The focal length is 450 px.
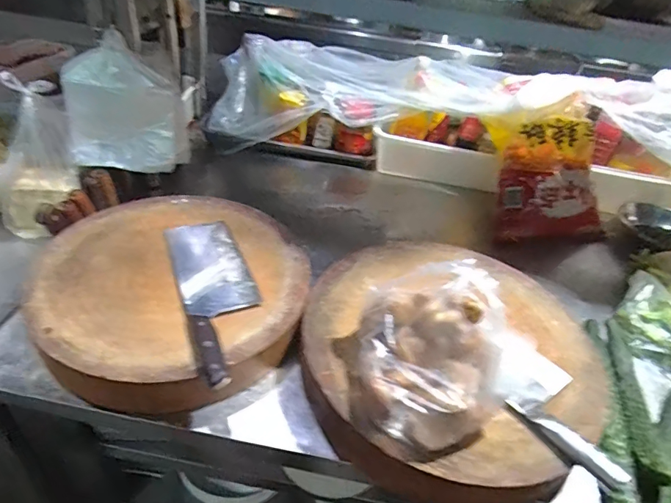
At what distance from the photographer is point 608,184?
44.39 inches

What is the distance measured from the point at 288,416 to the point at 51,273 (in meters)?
0.428

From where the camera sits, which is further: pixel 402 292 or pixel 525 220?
pixel 525 220

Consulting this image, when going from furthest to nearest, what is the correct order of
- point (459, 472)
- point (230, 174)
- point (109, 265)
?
point (230, 174)
point (109, 265)
point (459, 472)

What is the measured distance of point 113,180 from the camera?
37.93 inches

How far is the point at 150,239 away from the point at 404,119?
0.734 m

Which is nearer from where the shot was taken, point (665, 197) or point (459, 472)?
point (459, 472)

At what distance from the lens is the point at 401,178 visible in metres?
1.268

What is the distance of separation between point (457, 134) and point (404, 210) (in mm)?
256

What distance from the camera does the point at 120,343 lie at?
61.2cm

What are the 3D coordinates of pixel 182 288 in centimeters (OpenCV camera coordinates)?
(-23.6, 5.7, 69.5)

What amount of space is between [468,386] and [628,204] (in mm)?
913

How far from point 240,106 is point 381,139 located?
408 mm

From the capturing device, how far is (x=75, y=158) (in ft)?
3.111

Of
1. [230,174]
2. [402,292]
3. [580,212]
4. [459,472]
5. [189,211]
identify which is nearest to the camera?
[459,472]

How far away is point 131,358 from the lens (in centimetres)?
59.6

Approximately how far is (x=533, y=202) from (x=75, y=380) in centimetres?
94.3

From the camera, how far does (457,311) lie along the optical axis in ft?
1.977

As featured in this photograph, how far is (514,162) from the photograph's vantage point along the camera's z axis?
1.134m

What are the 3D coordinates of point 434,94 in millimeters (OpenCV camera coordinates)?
(257, -407, 1163)

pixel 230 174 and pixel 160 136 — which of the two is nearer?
pixel 160 136

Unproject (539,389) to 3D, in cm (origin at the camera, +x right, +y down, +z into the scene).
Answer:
(27.9, 18.9, 61.6)

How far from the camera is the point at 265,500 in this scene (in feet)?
3.434
